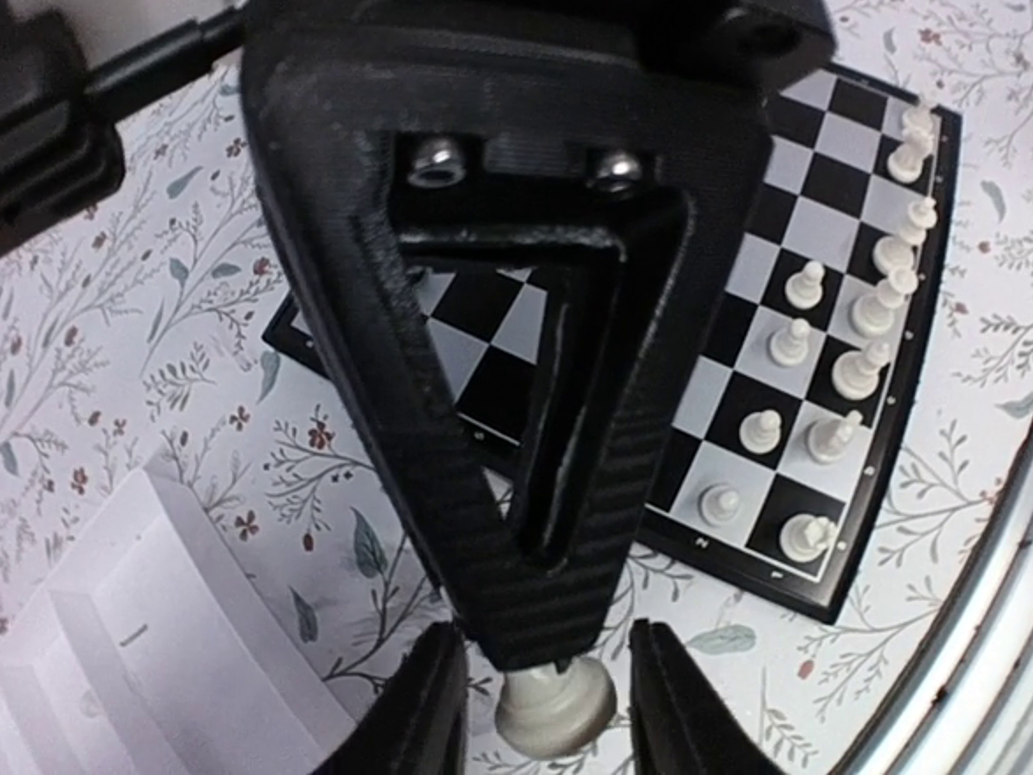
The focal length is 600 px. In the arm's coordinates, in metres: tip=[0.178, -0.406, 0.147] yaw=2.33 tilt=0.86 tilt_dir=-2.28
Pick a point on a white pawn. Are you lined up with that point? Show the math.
White pawn: at (856, 374)
Spot straight below the gripper: (549, 647)
Offset right in the picture ~ 0.110 m
Offset up in the picture ~ 0.085 m
Picture right, in the arm's axes = (cos(yaw), sin(yaw)) = (cos(2.33), sin(2.33)) = (-0.688, 0.725)
Picture up, in the arm's axes = (-sin(yaw), cos(yaw)) = (-0.725, -0.688)
Move = offset right * picture right + offset up * picture up = 0.110 * (-0.688, 0.725) + 0.085 * (-0.725, -0.688) = (-0.137, 0.021) m
Goal = tip + move = (0.178, -0.406) + (-0.137, 0.021) = (0.041, -0.385) m
Length of the move = sqrt((-0.137)**2 + 0.021**2) = 0.139 m
Lined up (within 0.02 m)? 0.139 >= 0.02, so no
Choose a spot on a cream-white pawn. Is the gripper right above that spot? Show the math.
Cream-white pawn: at (555, 712)
Spot straight below the gripper: (549, 647)
Offset right in the picture ~ 0.002 m
Offset up in the picture ~ -0.009 m
Picture right, in the arm's axes = (cos(yaw), sin(yaw)) = (cos(2.33), sin(2.33)) = (-0.688, 0.725)
Picture up, in the arm's axes = (-sin(yaw), cos(yaw)) = (-0.725, -0.688)
Move = offset right * picture right + offset up * picture up = 0.002 * (-0.688, 0.725) + (-0.009) * (-0.725, -0.688) = (0.005, 0.008) m
Goal = tip + move = (0.178, -0.406) + (0.005, 0.008) = (0.183, -0.398) m
Length of the move = sqrt(0.005**2 + 0.008**2) = 0.009 m
Lined up (within 0.02 m)? 0.009 < 0.02, so yes
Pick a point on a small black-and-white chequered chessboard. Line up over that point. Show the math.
Small black-and-white chequered chessboard: at (831, 201)
Spot straight below the gripper: (549, 647)
Offset right in the picture ~ 0.120 m
Offset up in the picture ~ 0.173 m
Picture right, in the arm's axes = (cos(yaw), sin(yaw)) = (cos(2.33), sin(2.33)) = (-0.688, 0.725)
Picture up, in the arm's axes = (-sin(yaw), cos(yaw)) = (-0.725, -0.688)
Move = offset right * picture right + offset up * picture up = 0.120 * (-0.688, 0.725) + 0.173 * (-0.725, -0.688) = (-0.208, -0.032) m
Goal = tip + move = (0.178, -0.406) + (-0.208, -0.032) = (-0.030, -0.438) m
Length of the move = sqrt((-0.208)**2 + (-0.032)**2) = 0.210 m
Lined up before moving (within 0.02 m)? 0.210 >= 0.02, so no
